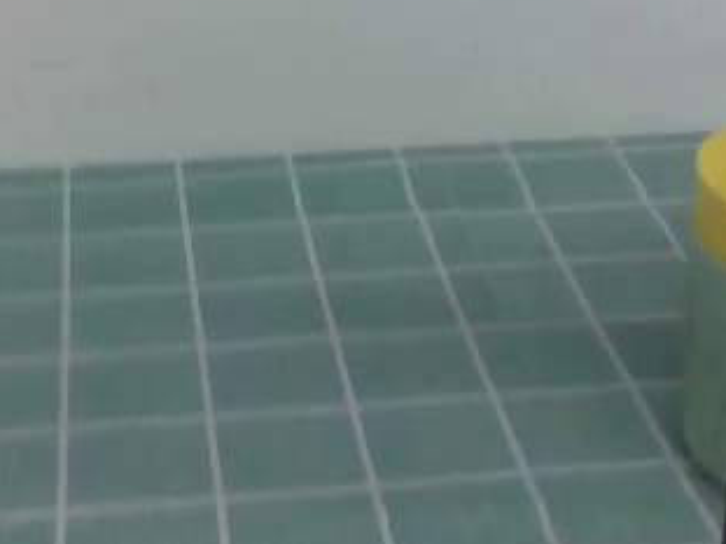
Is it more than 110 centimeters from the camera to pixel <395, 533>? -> no
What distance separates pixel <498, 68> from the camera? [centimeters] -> That's 66.1 centimeters.
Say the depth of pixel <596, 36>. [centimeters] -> It's roughly 66.1 centimeters from the lens.
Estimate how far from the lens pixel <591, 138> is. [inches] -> About 26.9 inches from the camera.
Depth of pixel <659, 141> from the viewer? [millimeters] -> It's roughly 686 millimeters from the lens.
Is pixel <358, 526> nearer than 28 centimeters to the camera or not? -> no
